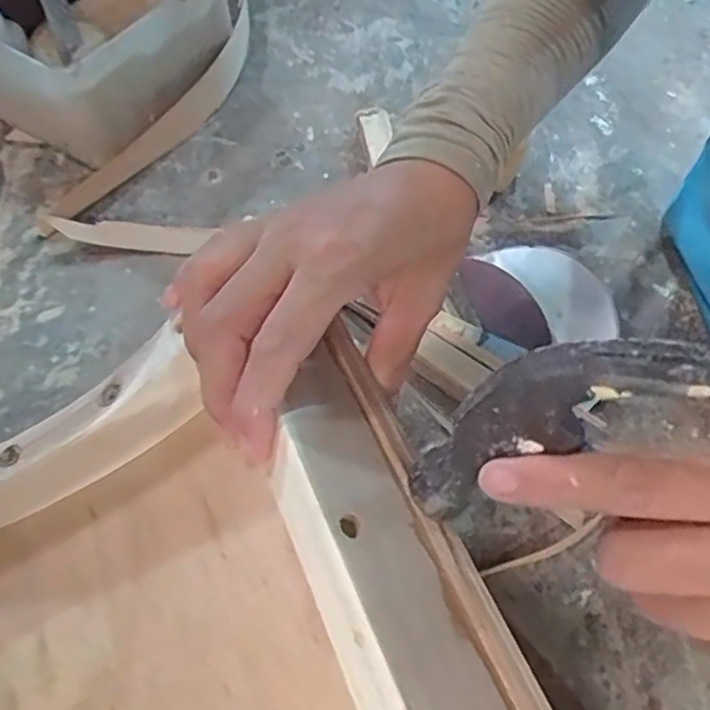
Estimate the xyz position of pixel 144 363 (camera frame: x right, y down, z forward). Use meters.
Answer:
(-0.090, 0.003, 0.289)

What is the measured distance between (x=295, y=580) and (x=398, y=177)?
0.171 m

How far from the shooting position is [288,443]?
0.754 ft

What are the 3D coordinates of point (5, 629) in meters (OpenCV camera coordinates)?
(-0.155, 0.121, 0.314)

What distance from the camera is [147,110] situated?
1.506 feet

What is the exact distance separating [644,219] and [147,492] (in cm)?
35.0

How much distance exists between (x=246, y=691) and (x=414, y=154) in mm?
230

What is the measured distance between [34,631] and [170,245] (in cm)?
22.9

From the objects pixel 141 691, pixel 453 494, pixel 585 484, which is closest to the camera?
pixel 585 484

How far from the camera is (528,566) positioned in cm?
32.8

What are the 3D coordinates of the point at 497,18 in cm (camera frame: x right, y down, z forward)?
(7.2, -17.1, 31.3)

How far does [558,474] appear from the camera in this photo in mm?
200

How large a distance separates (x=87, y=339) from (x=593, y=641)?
0.318 metres

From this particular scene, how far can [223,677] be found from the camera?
0.281 metres

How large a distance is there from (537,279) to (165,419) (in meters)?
0.229

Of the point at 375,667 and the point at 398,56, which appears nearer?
the point at 375,667

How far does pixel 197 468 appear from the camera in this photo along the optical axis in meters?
0.317

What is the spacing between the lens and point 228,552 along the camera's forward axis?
300 mm

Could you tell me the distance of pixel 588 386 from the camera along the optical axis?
0.617 ft

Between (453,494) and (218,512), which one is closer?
(453,494)

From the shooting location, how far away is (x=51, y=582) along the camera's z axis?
0.322 metres

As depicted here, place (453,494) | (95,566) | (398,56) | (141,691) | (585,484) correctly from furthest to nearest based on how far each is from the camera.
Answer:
(398,56) → (95,566) → (141,691) → (453,494) → (585,484)
